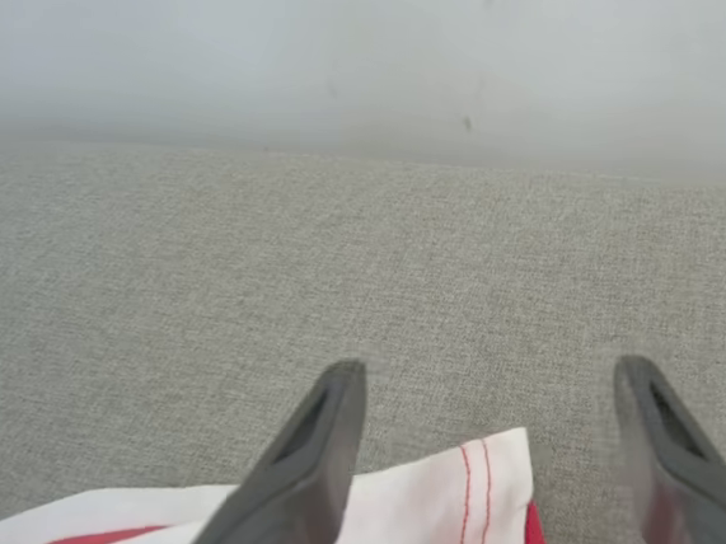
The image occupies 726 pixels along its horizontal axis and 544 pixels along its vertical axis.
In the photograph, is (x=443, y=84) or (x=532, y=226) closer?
(x=532, y=226)

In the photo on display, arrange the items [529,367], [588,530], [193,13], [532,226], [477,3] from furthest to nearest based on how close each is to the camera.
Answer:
[193,13]
[477,3]
[532,226]
[529,367]
[588,530]

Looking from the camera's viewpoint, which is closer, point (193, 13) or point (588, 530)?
point (588, 530)

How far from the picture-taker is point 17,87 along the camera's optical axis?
53.7 cm

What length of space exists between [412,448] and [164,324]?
11.7 cm

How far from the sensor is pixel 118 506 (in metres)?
0.207

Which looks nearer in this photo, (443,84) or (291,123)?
(443,84)

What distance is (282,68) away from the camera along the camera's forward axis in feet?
1.408

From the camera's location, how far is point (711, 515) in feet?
0.209

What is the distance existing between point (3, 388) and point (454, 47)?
27.7 cm

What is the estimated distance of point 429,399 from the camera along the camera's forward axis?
211mm

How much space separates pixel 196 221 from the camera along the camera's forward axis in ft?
1.017

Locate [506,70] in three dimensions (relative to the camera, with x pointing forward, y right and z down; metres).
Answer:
(0.369, 0.084, -0.120)

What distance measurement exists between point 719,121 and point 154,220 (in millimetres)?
308

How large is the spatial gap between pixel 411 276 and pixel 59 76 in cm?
37.2

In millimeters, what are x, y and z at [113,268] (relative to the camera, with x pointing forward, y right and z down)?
(296, -104, -1)

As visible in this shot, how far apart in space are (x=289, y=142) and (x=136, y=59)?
11.0 centimetres

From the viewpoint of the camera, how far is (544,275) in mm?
240

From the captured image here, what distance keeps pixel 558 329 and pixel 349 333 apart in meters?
0.078

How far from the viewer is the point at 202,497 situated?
0.201 metres

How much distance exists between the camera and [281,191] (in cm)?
31.4

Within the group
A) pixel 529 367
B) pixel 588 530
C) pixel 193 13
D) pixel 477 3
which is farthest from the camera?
pixel 193 13

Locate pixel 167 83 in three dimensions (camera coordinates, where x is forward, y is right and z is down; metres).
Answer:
(0.478, -0.131, -0.129)
